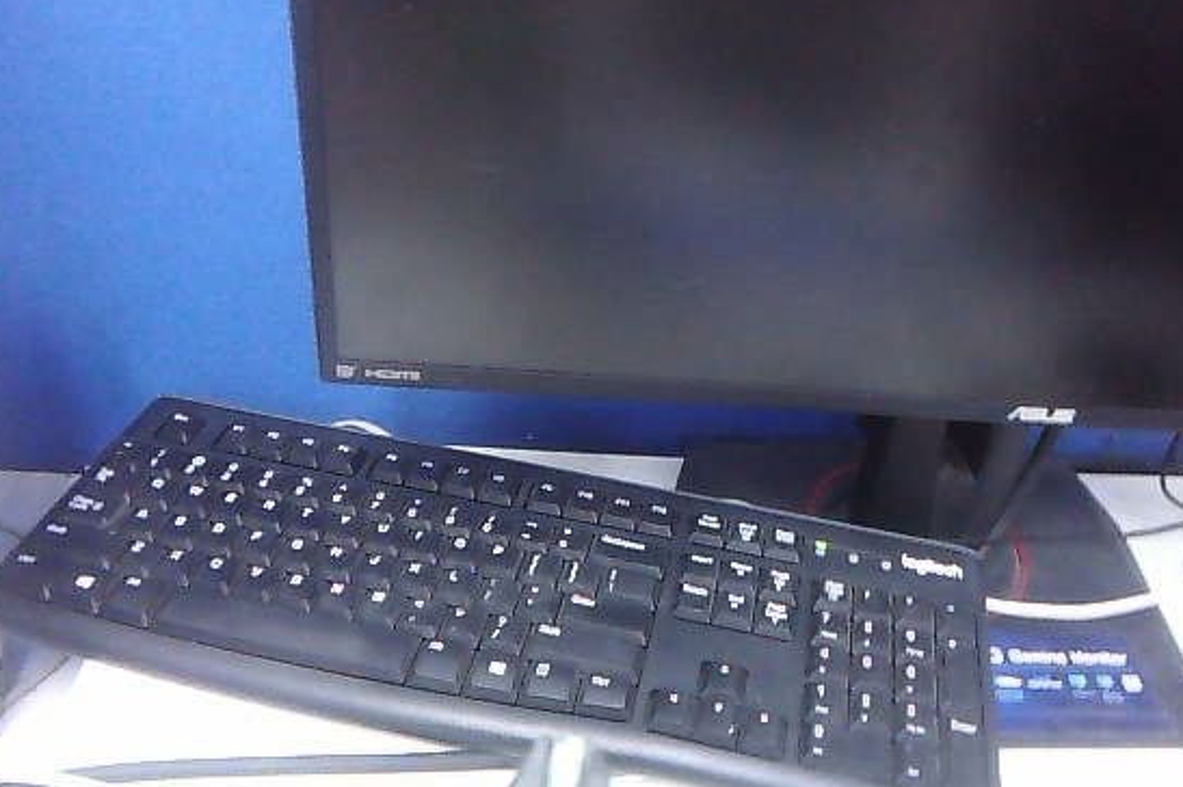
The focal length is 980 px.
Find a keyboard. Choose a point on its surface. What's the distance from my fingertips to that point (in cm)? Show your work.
Where the fingertips would meet: at (564, 754), depth ≈ 9.5 cm
Keyboard: at (448, 595), depth ≈ 44.6 cm
Ahead = object depth - fingertip depth = 44.6 - 9.5 = 35.1 cm
Right of the fingertips ≈ -8.7 cm
Down from the fingertips ≈ 6.9 cm
Straight-line distance = √(ahead² + right² + down²) = √(35.1² + (-8.7)² + 6.9²) = 36.8 cm
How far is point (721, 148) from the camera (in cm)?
34.8
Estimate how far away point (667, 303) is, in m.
0.388
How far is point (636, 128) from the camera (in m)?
0.341
